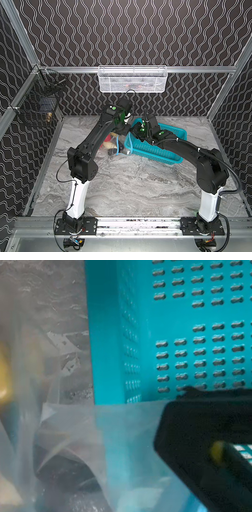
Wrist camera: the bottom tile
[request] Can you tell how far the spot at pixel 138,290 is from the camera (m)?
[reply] Estimated at 0.280 m.
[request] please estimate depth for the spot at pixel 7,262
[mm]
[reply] It's about 273 mm away.
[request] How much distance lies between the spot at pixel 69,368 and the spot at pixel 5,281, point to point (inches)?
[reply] Around 3.5 in.
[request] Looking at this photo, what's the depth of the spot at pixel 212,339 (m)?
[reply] 0.287 m, roughly.
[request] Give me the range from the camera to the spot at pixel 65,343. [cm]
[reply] Around 27.8 cm.
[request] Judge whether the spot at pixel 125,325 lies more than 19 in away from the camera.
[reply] nope
